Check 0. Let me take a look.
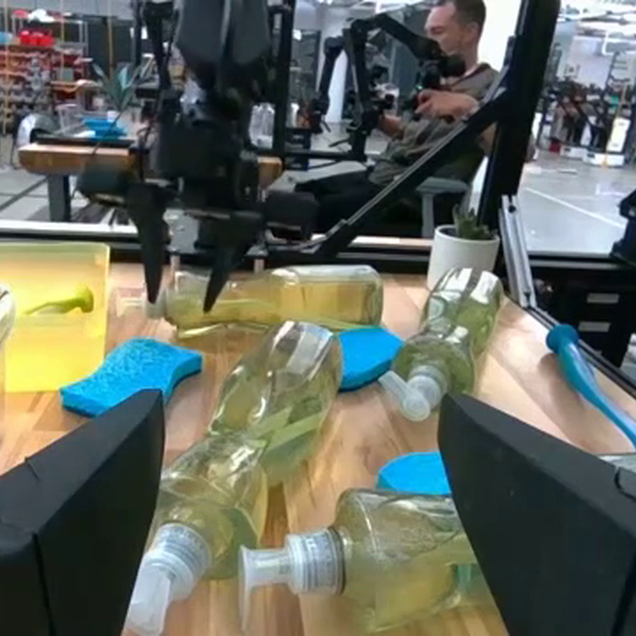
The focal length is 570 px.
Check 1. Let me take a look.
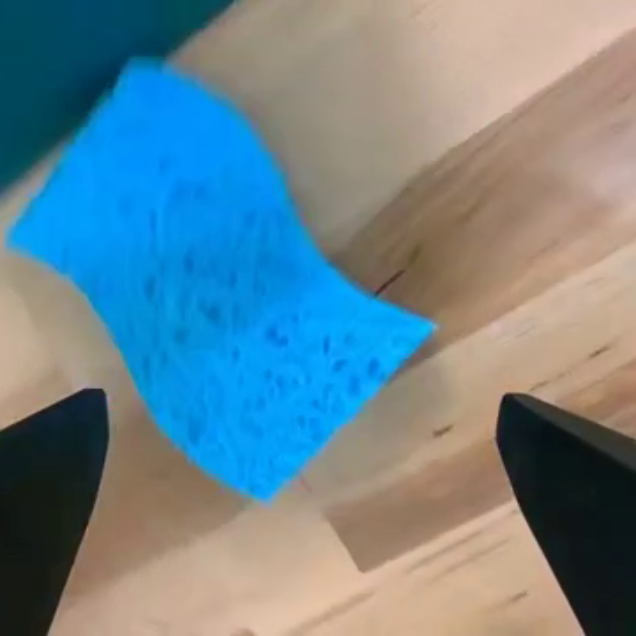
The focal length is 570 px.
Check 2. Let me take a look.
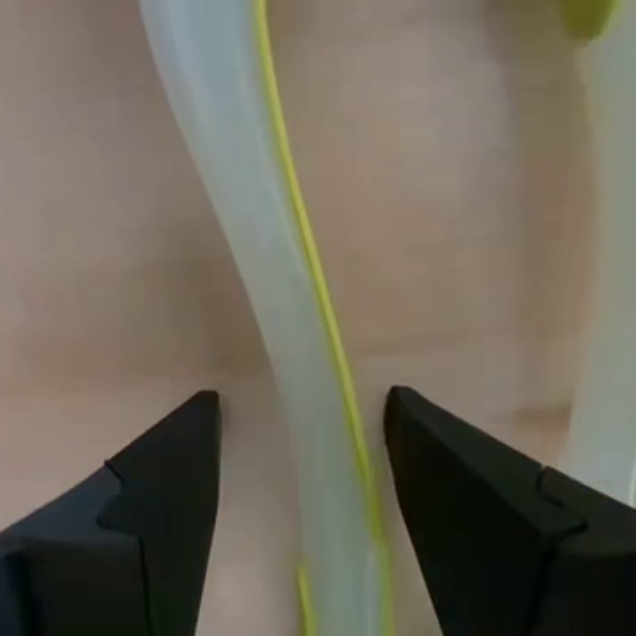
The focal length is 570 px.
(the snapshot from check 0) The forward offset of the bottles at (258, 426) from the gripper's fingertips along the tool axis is 23 centimetres.
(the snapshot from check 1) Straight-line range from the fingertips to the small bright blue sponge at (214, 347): 5 centimetres.
